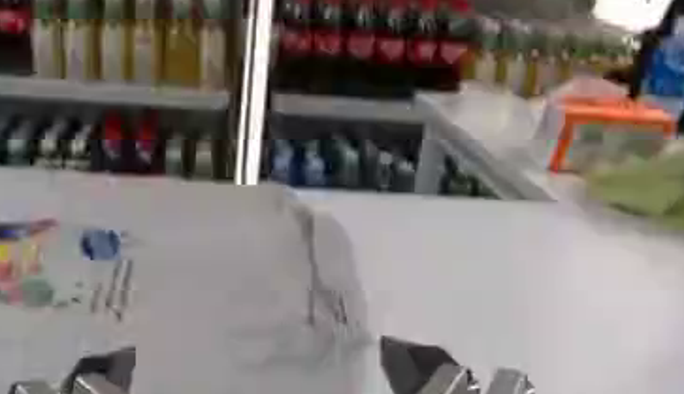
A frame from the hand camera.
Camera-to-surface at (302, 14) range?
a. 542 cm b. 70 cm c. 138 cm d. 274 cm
c. 138 cm
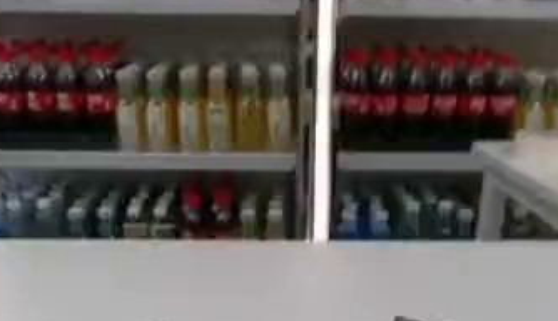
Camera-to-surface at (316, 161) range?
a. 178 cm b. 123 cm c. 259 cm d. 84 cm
b. 123 cm
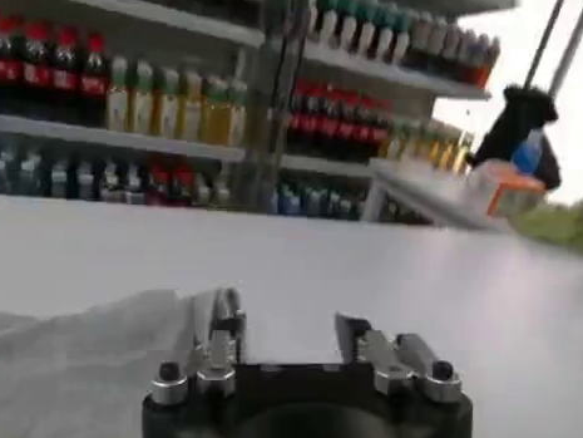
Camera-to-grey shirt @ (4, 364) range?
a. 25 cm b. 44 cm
a. 25 cm
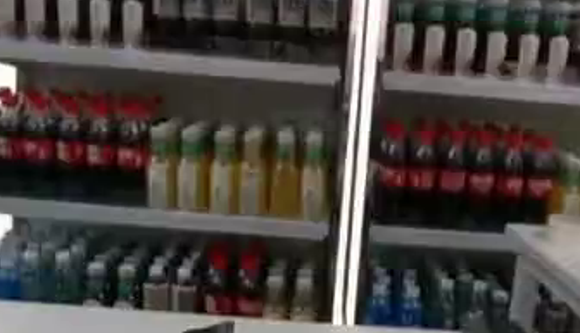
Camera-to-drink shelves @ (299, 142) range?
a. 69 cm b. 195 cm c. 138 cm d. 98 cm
c. 138 cm
